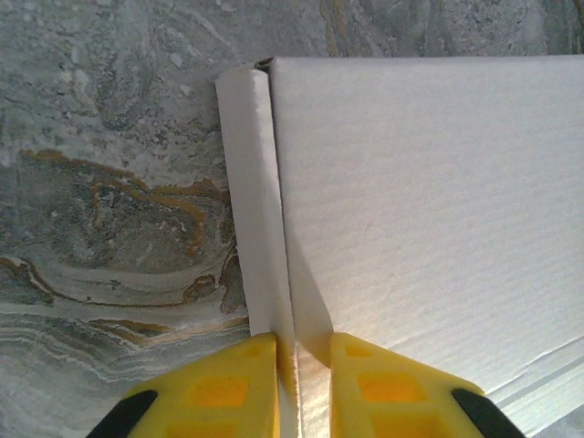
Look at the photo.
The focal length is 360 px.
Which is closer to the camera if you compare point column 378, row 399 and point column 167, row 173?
point column 378, row 399
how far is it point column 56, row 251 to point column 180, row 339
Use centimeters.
approximately 4.1 cm
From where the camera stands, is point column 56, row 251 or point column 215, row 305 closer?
point column 56, row 251
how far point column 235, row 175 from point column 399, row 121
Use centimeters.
approximately 4.4 cm
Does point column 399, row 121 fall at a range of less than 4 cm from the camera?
no
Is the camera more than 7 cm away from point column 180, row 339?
yes
